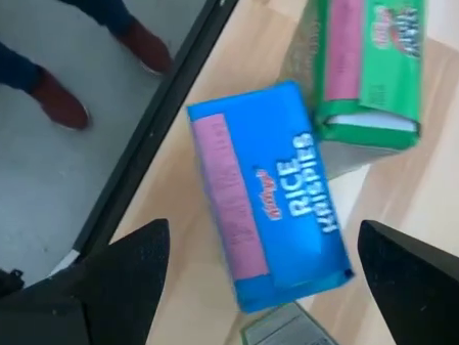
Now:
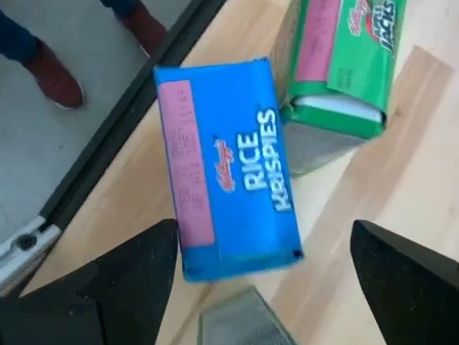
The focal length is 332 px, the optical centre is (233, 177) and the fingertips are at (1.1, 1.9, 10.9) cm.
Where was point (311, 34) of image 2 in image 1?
[336, 52]
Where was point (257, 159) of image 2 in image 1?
[299, 184]
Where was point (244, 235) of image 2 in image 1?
[295, 261]
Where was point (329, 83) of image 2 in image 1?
[362, 100]
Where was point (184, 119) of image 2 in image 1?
[223, 153]
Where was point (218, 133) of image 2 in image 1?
[258, 163]
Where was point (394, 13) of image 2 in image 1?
[418, 21]
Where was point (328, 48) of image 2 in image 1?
[356, 65]
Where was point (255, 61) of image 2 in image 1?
[282, 85]
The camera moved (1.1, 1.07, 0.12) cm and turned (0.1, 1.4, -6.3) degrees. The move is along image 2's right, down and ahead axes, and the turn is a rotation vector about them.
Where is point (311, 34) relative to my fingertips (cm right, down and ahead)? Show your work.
Same point in image 1: (336, 52)
Lens distortion: small
Corrected for the turn = (336, 52) rotated by (-0.1, -1.4, 6.3) degrees = (340, 65)
Disparity in y = 65 - 34 = 31 px
Pixels from centre = 65 - 177 = -112 px
Depth = (focal length · move down - pixels from centre · move ahead) / disparity = (332 · 1.07 - (-112) · 0.12) / 31 = (355.24 - (-13.44)) / 31 = 368.68 / 31 = 11.9 cm
Right of the camera = (x - centre x) · depth / focal length = (311 - 233) · 11.9 / 332 = 2.8 cm
Down from the camera = (y - centre y) · depth / focal length = (34 - 177) · 11.9 / 332 = -5.1 cm
From the fingertips = (right, down, depth) - fingertips = (2.8, -5.1, 11.9) - (1.1, 1.9, 10.9) = (1.7, -7.0, 1.0) cm
Between the fingers? no
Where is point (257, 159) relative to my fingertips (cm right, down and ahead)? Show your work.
Same point in image 1: (299, 184)
Lens distortion: small
Corrected for the turn = (299, 184) rotated by (-0.1, -1.4, 6.3) degrees = (289, 191)
Disparity in x = 289 - 257 = 32 px
Pixels from centre = 289 - 233 = 56 px
Depth = (focal length · move right - pixels from centre · move ahead) / disparity = (332 · 1.1 - 56 · 0.12) / 32 = (365.2 - 6.72) / 32 = 358.48 / 32 = 11.2 cm
Right of the camera = (x - centre x) · depth / focal length = (257 - 233) · 11.2 / 332 = 0.8 cm
Down from the camera = (y - centre y) · depth / focal length = (159 - 177) · 11.2 / 332 = -0.6 cm
From the fingertips = (right, down, depth) - fingertips = (0.8, -0.6, 11.2) - (1.1, 1.9, 10.9) = (-0.3, -2.5, 0.3) cm
Between the fingers? no
